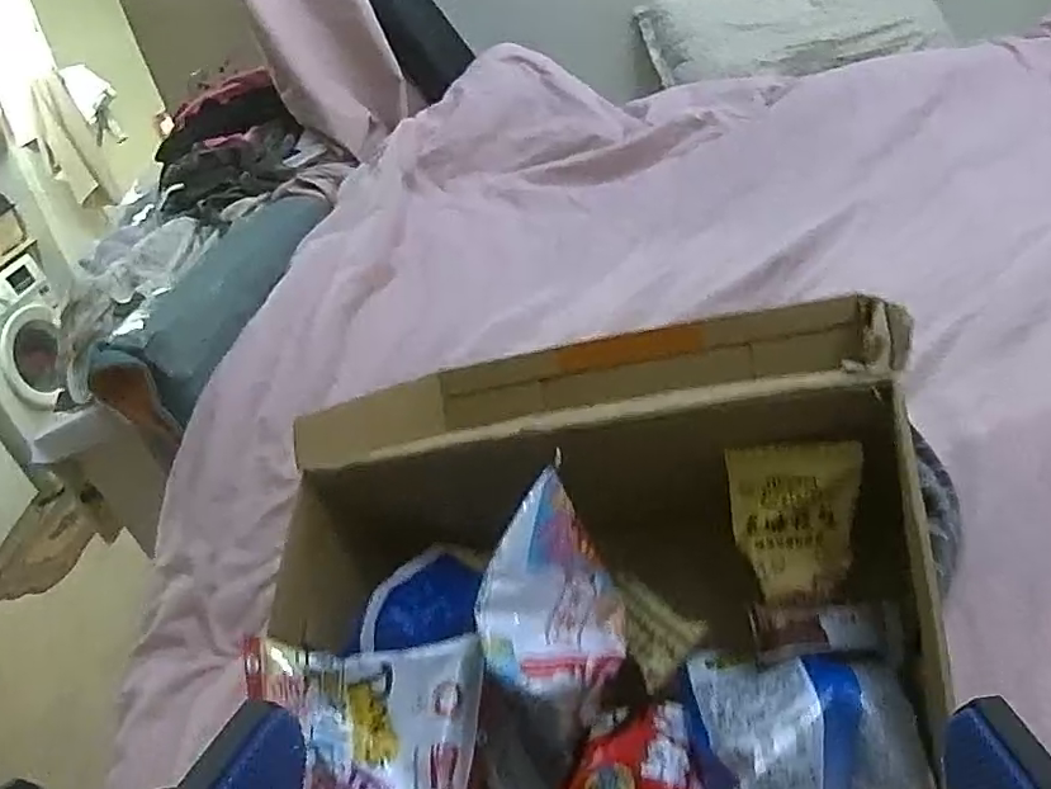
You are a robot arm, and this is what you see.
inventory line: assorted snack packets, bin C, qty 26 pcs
Query: Need the farther of the brown packet at [794, 514] and the open cardboard box at [915, 557] from the camera.
Result: Between the open cardboard box at [915, 557] and the brown packet at [794, 514], the one that lies farther from the camera is the brown packet.
Query: width of the brown packet at [794, 514] in inches?
Result: In reality, the brown packet at [794, 514] is 2.1 inches wide.
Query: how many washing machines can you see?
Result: just one
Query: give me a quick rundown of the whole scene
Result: An open cardboard box holding assorted packaged items sits on a bed with pink bedding. To the left there's a pile of clothes and plastic bags, with a white front-loading washing machine beyond it. A pale pillow is at the back of the bed.
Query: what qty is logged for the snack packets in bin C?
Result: 26 pcs
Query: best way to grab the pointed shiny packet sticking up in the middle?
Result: pinch gently near the top, don't crush it
